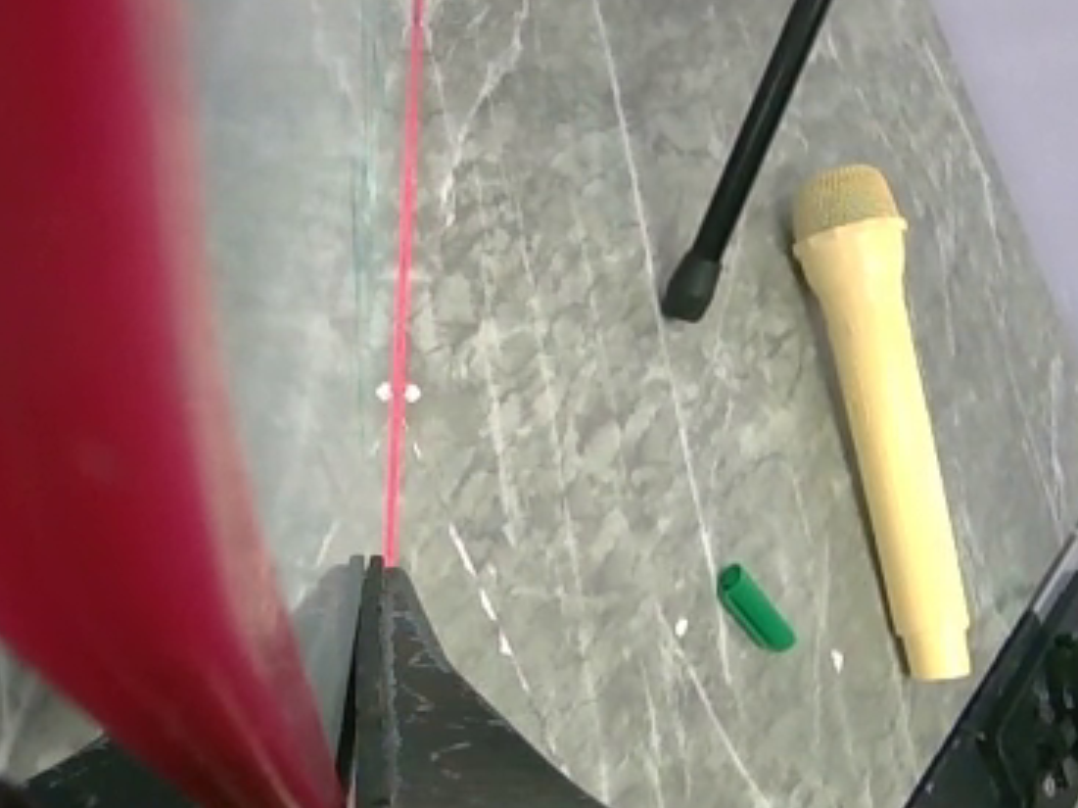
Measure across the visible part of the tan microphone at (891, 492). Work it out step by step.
Real span ≈ 23.0 cm
Edges: (840, 168), (921, 675)
Span in the image = √((921 - 840)² + (675 - 168)²) = 513 px
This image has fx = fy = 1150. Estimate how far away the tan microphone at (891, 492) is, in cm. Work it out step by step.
Distance from the camera = focal length · real span / span in the image = 1150 · 23.0 / 513 = 51.6 cm
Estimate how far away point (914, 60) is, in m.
0.707
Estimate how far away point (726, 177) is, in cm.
44.2
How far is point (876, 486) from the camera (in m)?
0.515
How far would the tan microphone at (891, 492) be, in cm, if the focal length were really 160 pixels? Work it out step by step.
Distance from the camera = focal length · real span / span in the image = 160 · 23.0 / 513 = 7.2 cm
